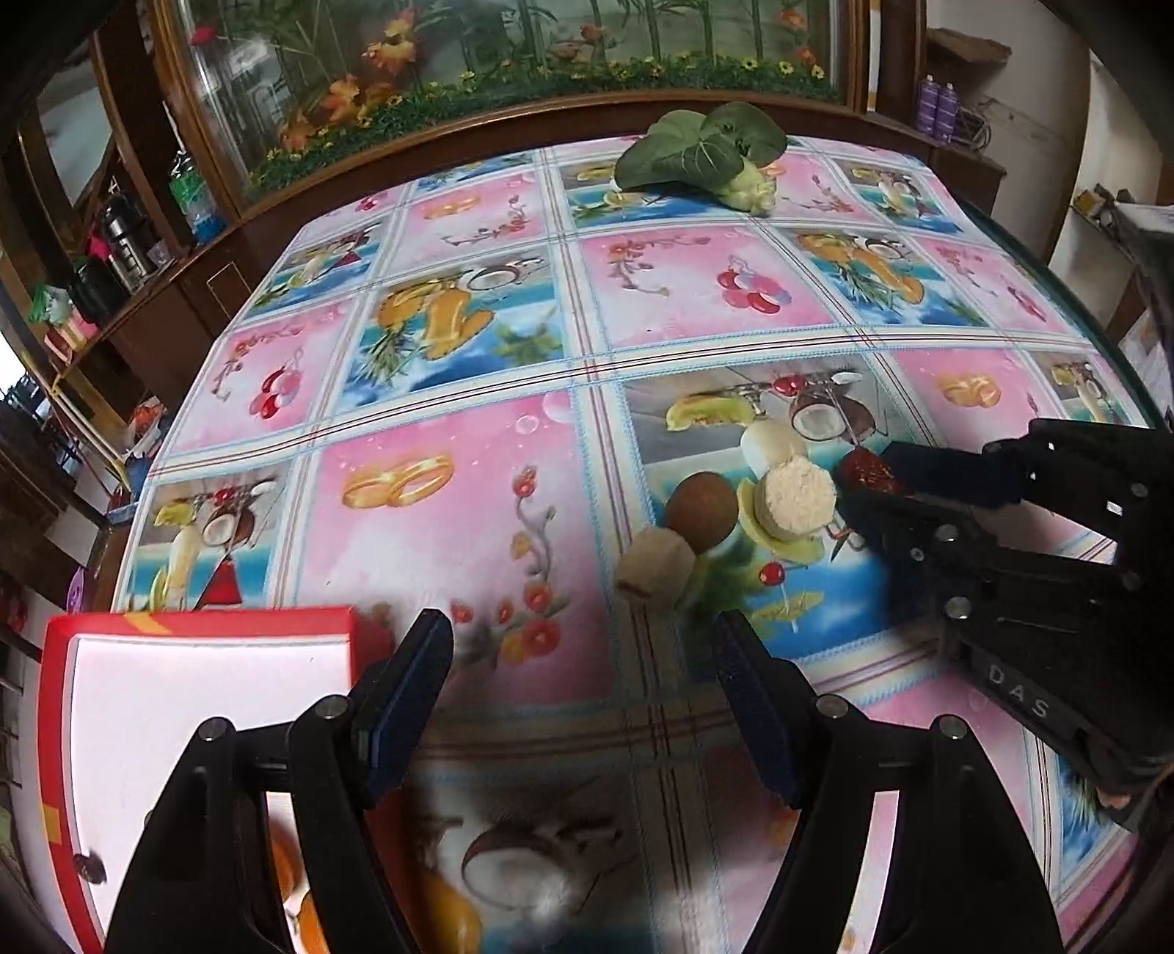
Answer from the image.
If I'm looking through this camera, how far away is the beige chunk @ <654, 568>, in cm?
That's 12.7 cm.
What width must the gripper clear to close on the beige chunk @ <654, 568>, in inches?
Around 0.8 in across.
